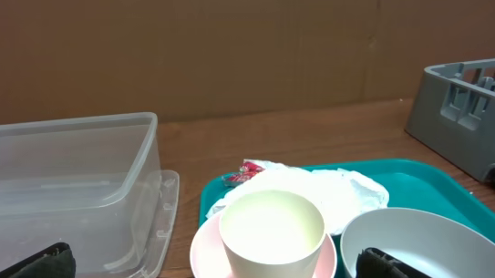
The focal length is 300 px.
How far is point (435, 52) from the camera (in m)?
0.570
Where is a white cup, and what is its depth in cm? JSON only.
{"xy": [272, 221], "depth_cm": 23.3}
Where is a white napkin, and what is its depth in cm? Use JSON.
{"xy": [342, 191], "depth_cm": 34.2}
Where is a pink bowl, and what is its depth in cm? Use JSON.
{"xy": [209, 262], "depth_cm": 24.9}
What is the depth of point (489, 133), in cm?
35.3
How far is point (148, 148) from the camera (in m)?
0.302
